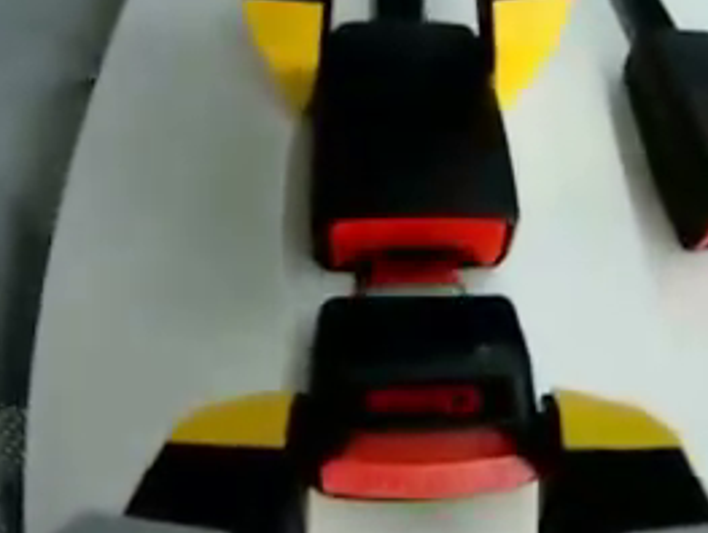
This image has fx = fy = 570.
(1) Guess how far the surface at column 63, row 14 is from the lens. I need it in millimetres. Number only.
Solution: 197
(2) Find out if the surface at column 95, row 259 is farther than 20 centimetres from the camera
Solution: no
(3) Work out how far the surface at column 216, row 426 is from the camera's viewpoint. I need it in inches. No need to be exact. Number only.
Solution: 4
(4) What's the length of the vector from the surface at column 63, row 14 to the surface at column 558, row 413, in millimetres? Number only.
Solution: 226
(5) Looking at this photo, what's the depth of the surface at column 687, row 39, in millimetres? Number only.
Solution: 152
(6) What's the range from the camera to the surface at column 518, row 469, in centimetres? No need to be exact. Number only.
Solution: 11
